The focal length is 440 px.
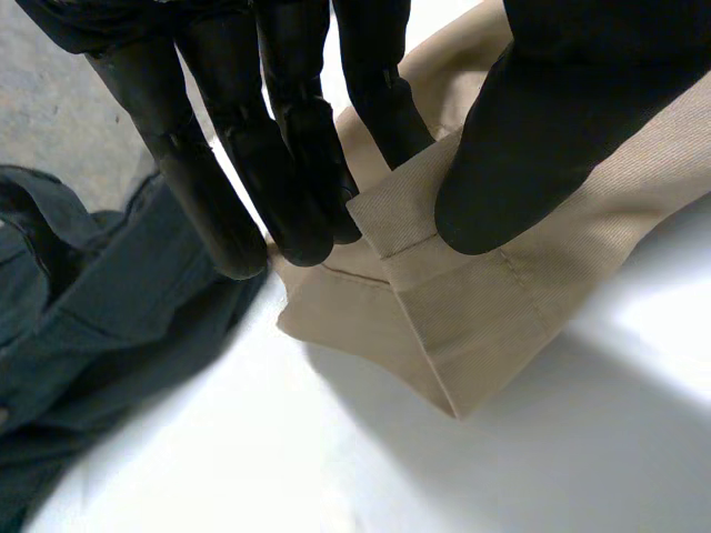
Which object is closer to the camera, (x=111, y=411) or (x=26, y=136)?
(x=111, y=411)

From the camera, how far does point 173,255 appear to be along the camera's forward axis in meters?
0.22

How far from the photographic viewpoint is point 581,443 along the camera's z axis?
12.9 centimetres

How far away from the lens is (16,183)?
10.69 inches

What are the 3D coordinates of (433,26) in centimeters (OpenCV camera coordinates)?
(6.5, -20.7, 36.7)

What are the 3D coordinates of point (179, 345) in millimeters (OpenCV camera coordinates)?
(-98, 42, 242)

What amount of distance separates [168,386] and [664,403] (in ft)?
0.81

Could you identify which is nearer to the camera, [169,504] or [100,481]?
[169,504]

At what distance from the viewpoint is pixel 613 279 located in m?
0.15

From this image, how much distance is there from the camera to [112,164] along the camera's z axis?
572 mm

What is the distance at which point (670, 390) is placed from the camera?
126 millimetres

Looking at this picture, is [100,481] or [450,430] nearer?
[450,430]

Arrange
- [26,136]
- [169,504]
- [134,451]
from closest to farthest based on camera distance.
[169,504], [134,451], [26,136]

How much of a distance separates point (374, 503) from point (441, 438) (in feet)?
0.11

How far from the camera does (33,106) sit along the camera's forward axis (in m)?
0.51

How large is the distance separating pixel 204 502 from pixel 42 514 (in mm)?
154

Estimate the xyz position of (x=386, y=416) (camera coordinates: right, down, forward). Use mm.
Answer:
(12, 58, 172)

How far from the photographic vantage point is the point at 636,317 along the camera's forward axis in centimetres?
14.2

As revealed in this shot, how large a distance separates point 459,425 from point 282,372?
3.91 inches

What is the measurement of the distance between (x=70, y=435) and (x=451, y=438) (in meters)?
0.24

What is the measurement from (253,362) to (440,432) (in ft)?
0.39

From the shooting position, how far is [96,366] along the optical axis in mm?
232

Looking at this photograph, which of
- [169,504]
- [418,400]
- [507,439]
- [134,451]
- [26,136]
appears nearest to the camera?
[507,439]
